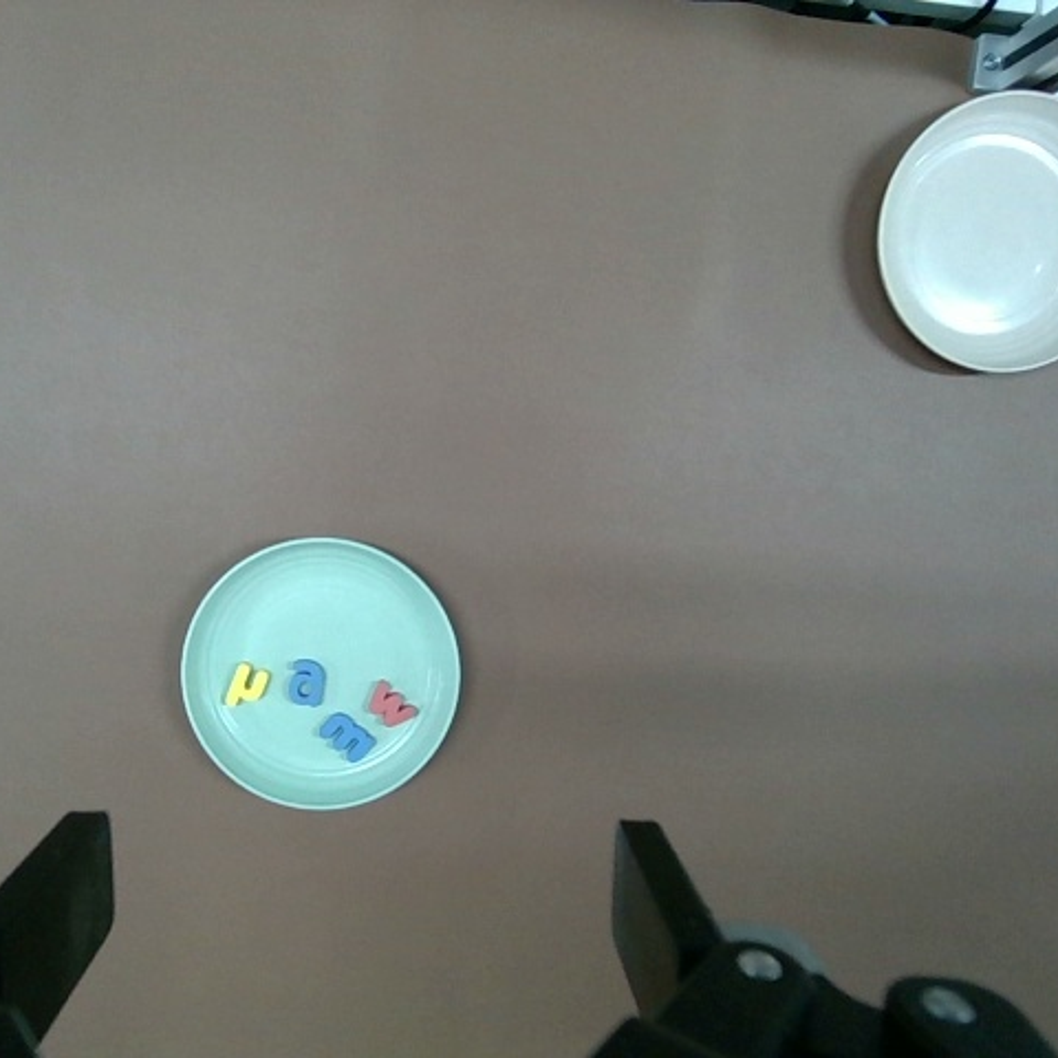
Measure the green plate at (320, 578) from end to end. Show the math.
Real span ≈ 20.3 cm
Edges: (181, 674), (461, 674)
Apparent span = 461 − 181 = 280 px
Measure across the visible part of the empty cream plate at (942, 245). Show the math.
Real span ≈ 20.1 cm
Edges: (996, 93), (996, 373)
Apparent span = 373 − 93 = 280 px
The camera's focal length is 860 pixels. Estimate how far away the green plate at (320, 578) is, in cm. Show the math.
Depth = focal length × real span ÷ apparent span = 860 × 20.3 ÷ 280 = 62.4 cm
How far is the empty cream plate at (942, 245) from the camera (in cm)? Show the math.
Depth = focal length × real span ÷ apparent span = 860 × 20.1 ÷ 280 = 61.7 cm
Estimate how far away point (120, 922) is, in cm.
64.7
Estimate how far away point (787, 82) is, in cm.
62.3
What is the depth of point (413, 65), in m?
0.607
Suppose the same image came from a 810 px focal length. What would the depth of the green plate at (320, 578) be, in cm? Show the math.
Depth = focal length × real span ÷ apparent span = 810 × 20.3 ÷ 280 = 58.7 cm
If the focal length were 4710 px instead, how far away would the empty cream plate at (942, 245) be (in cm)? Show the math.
Depth = focal length × real span ÷ apparent span = 4710 × 20.1 ÷ 280 = 338.1 cm
